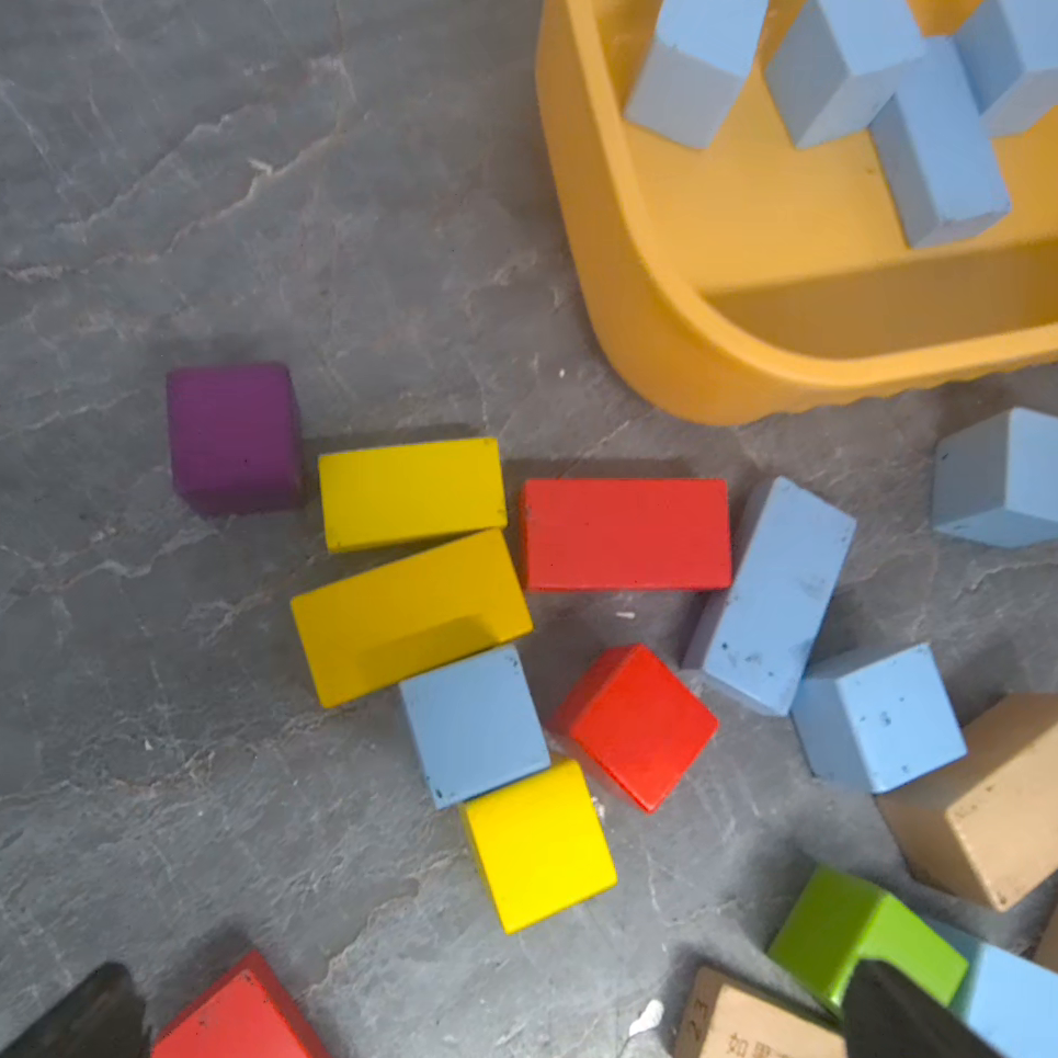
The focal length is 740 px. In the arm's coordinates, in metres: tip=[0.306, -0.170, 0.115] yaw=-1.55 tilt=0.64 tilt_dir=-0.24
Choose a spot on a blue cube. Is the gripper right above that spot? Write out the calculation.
Blue cube: pixel (474, 723)
Where the gripper would land: (418, 814)
Error right in the image ≈ 0.011 m
Error up in the image ≈ 0.024 m
Image right, in the arm's axes = (cos(yaw), sin(yaw)) = (cos(-1.55), sin(-1.55)) = (0.021, -1.000)
Image up, in the arm's axes = (-sin(yaw), cos(yaw)) = (1.000, 0.021)
Move = error right × image right + error up × image up = 0.011 × (0.021, -1.000) + 0.024 × (1.000, 0.021) = (0.024, -0.010) m
Target = tip + move = (0.306, -0.170) + (0.024, -0.010) = (0.330, -0.180) m
Distance to move = √(0.024² + (-0.010)²) = 0.026 m
Lined up (within 0.02 m)? 0.026 ≥ 0.02, so no
